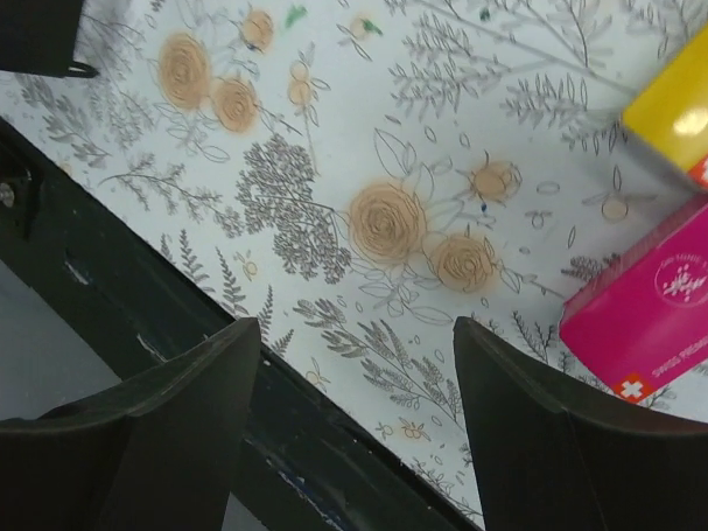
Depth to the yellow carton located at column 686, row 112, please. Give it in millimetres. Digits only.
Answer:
127
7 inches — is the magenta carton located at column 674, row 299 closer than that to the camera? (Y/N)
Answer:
Y
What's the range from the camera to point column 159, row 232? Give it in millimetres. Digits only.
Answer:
300
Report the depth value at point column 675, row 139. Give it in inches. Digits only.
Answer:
5.1
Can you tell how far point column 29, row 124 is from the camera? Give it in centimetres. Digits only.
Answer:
33.9
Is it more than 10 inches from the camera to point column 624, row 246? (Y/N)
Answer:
N
